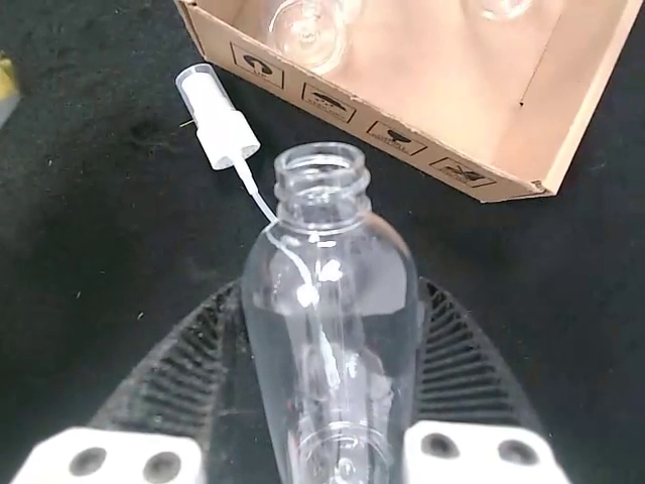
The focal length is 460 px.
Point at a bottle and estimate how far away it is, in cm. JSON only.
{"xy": [330, 297], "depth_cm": 10.8}
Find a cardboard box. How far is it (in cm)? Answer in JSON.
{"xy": [485, 103], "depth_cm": 22.6}
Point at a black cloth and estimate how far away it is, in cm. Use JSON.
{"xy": [122, 229], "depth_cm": 21.3}
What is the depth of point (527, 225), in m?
0.228
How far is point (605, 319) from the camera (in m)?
0.230
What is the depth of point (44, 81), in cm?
21.1
